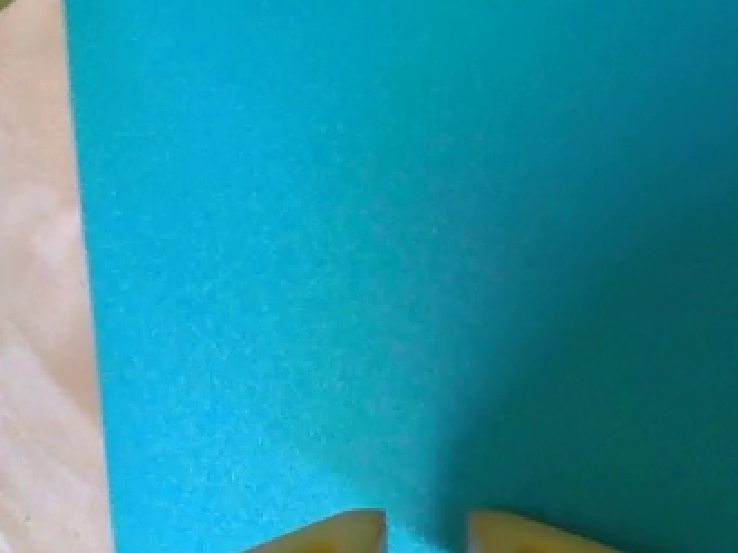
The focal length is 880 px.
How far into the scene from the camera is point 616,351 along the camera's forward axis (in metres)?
0.078

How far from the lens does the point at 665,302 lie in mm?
73

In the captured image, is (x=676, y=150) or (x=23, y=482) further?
(x=23, y=482)

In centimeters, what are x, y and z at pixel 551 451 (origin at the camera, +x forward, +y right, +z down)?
(8.6, 1.8, 1.7)

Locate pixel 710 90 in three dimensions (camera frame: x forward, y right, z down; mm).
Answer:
(64, 26, -14)

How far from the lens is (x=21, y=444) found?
16.2 centimetres

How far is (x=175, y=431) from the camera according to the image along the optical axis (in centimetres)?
12.8

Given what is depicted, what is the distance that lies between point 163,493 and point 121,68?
2.55 inches

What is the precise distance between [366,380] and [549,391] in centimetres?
2.3

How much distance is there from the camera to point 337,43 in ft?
0.280

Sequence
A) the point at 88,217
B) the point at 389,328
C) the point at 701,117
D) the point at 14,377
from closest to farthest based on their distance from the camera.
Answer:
the point at 701,117
the point at 389,328
the point at 88,217
the point at 14,377

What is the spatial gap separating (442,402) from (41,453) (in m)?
0.093

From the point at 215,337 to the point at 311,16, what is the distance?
4.6cm

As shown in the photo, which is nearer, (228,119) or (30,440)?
(228,119)

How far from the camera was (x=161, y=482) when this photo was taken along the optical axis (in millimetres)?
135

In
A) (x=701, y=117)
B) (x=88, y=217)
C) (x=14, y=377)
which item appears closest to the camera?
(x=701, y=117)

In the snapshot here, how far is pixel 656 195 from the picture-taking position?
0.229ft

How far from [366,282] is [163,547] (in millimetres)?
71

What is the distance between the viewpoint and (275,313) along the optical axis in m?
0.105

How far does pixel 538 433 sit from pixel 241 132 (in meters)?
0.046

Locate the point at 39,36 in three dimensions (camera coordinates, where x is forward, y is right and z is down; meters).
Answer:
(0.117, -0.044, -0.032)

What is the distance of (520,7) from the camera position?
7.2 cm
